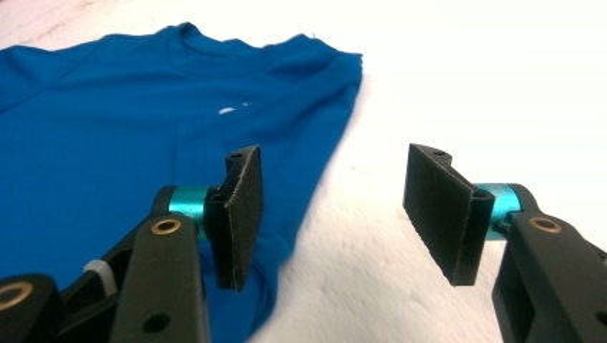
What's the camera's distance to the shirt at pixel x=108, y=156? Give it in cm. That's 21.1 cm.
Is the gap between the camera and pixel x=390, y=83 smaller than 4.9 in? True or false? False
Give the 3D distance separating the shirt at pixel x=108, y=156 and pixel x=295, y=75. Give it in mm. I'd say 143 mm.
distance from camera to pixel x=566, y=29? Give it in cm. That's 23.0 cm.
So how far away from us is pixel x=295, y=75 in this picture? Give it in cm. Looks like 23.0 cm.
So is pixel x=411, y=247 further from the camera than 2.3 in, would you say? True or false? True
